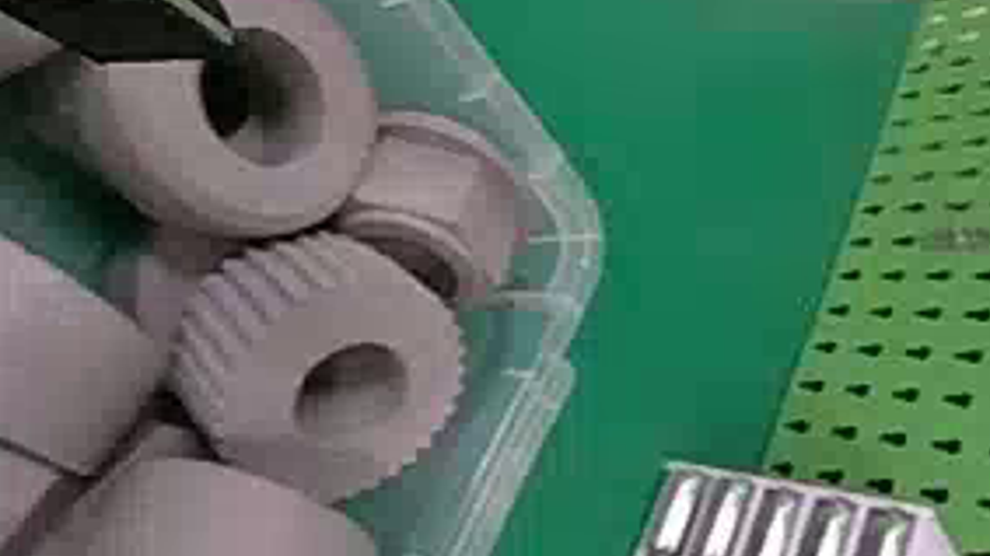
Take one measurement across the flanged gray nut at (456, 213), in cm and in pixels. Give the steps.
Actual size ≈ 7.5 cm
Edge pixels: (365, 173), (518, 241)
Size in pixels = sqrt((518 - 365)^2 + (241 - 173)^2) = 167 px
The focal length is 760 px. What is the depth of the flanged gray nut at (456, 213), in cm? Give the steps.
Distance = focal length * actual size / size in pixels = 760 * 7.5 / 167 = 34.1 cm
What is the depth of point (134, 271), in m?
0.301
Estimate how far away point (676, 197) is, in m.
0.661
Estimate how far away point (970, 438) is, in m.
0.690
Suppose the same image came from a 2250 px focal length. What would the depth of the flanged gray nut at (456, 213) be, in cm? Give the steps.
Distance = focal length * actual size / size in pixels = 2250 * 7.5 / 167 = 101.0 cm
